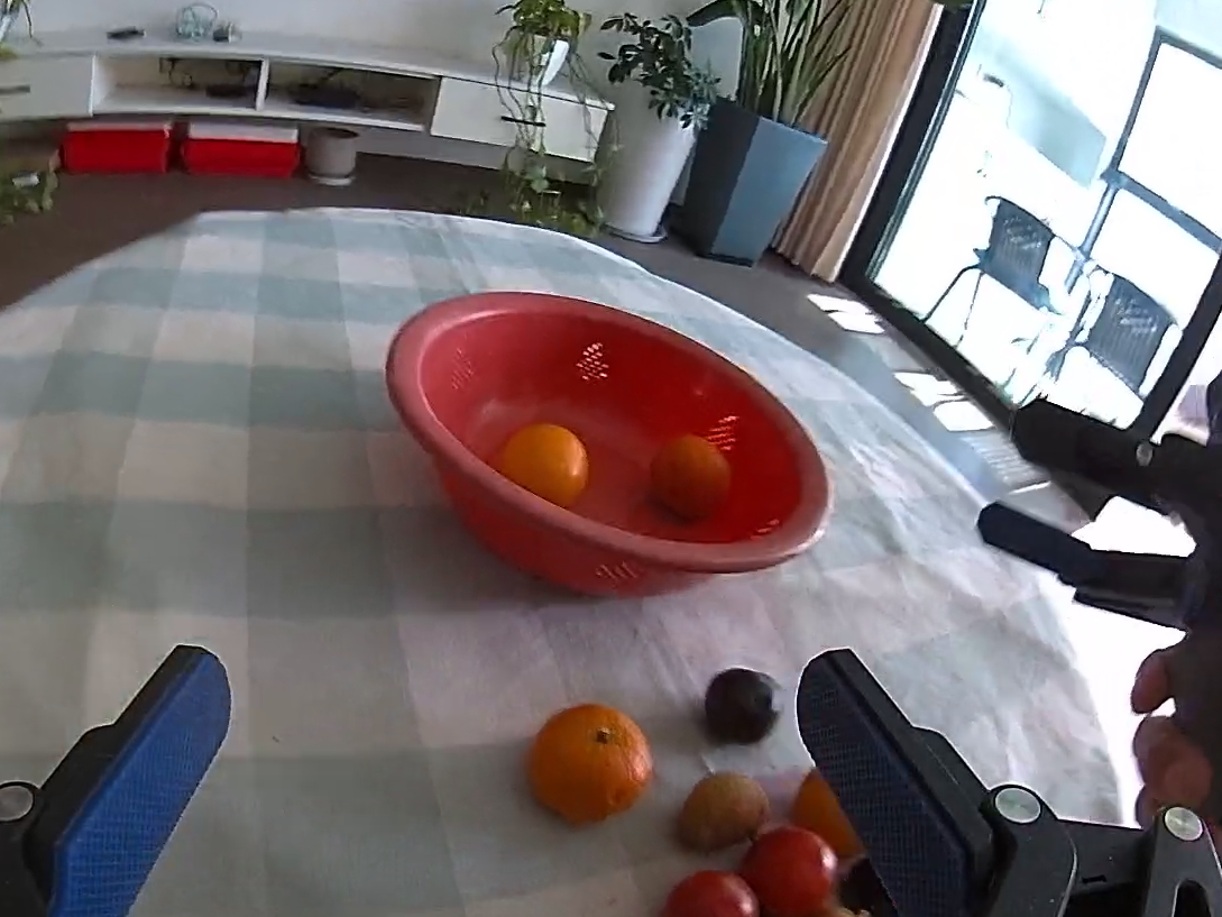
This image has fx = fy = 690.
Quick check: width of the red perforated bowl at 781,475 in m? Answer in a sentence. The width across the red perforated bowl at 781,475 works out to 0.186m.
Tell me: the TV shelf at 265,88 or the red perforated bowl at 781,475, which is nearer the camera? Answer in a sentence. For the TV shelf at 265,88 versus the red perforated bowl at 781,475, closer to the camera is the red perforated bowl.
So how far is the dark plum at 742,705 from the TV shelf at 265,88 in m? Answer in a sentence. Measured point to point, the dark plum at 742,705 and the TV shelf at 265,88 are 2.013m apart.
